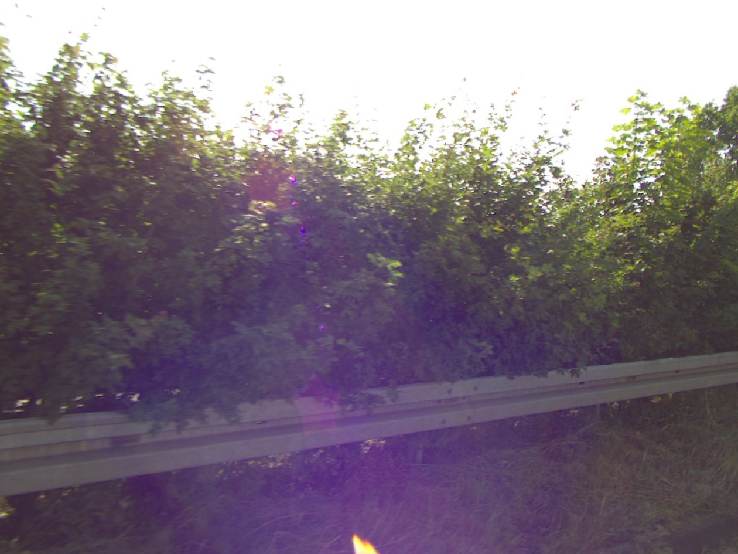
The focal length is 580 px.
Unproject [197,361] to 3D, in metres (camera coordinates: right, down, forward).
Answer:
(-0.76, 0.36, 2.50)

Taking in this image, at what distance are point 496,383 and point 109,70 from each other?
9.50 feet

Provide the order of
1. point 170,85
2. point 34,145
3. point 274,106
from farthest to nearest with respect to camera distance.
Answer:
point 274,106 → point 170,85 → point 34,145

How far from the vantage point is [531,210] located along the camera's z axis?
4.10 meters

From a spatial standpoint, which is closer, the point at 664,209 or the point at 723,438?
the point at 723,438

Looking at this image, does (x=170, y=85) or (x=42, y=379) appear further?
(x=170, y=85)

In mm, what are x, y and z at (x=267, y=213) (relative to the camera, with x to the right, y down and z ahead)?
(-470, -280, 2623)

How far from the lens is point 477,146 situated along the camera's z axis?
3.95 m

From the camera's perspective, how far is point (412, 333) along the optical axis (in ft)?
11.9

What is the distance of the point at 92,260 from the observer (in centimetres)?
235

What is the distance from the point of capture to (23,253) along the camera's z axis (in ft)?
7.28

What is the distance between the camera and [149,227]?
112 inches

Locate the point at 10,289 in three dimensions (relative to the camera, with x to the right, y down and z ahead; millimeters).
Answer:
(-1361, 48, 2068)

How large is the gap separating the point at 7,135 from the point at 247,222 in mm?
1060

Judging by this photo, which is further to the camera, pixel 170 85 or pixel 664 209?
pixel 664 209

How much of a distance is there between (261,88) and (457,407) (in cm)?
222

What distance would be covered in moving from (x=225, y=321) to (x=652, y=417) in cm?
444

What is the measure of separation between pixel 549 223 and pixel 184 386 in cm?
292

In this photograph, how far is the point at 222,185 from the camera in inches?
110

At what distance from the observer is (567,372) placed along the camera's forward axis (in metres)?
3.81

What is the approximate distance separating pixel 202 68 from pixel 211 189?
1.82 ft

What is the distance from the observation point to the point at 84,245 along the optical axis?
227cm

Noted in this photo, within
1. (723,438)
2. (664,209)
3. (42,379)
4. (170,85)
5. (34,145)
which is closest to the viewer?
(42,379)
